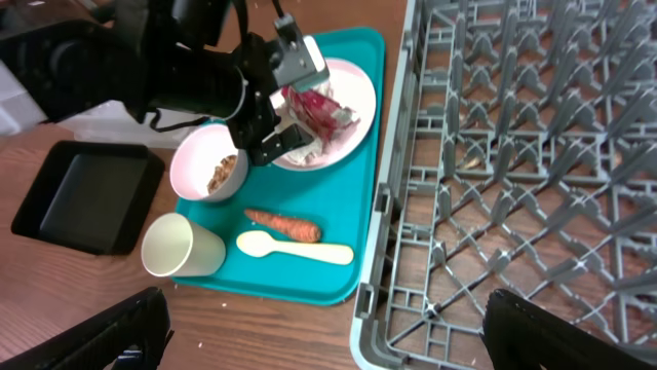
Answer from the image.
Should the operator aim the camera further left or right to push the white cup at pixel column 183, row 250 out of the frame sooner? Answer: right
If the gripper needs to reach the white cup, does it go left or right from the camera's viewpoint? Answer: left
